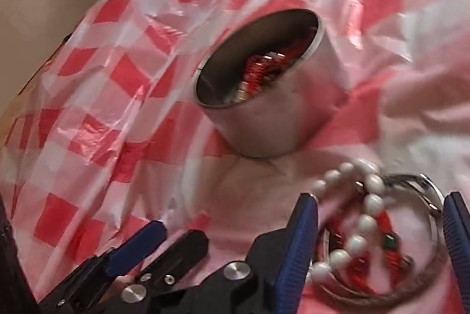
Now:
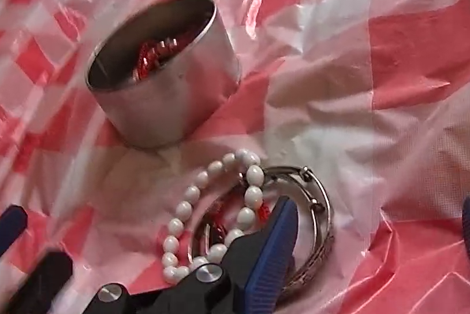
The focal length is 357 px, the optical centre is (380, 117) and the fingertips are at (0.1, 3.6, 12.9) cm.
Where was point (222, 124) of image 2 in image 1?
[336, 133]
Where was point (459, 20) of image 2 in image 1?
out of view
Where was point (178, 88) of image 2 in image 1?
[291, 101]
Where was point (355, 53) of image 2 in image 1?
[465, 63]
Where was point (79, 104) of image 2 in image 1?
[183, 116]
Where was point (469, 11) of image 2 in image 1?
out of view
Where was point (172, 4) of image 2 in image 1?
[272, 18]
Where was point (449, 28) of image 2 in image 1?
out of view
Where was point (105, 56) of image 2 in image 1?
[211, 71]
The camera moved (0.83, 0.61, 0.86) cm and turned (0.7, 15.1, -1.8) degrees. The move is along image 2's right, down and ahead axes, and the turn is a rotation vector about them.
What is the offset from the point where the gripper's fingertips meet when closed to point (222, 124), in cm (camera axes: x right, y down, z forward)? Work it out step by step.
Same point in image 1: (336, 133)
Lens distortion: too large to triangulate
Depth by eye: about 18.1 cm
Right of the camera: about -8.6 cm
Down from the camera: about 0.4 cm
Offset = (right, down, depth) - fingertips = (-8.6, 0.4, 18.1) - (0.1, 3.6, 12.9) = (-8.7, -3.2, 5.2) cm
Between the fingers? no
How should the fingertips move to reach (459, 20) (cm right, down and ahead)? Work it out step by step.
Same point in image 1: out of view, so can't triangulate
Depth by eye: about 16.1 cm
Right of the camera: about 3.7 cm
Down from the camera: about -4.5 cm
Offset = (right, down, depth) - fingertips = (3.7, -4.5, 16.1) - (0.1, 3.6, 12.9) = (3.6, -8.1, 3.2) cm
Between the fingers? no
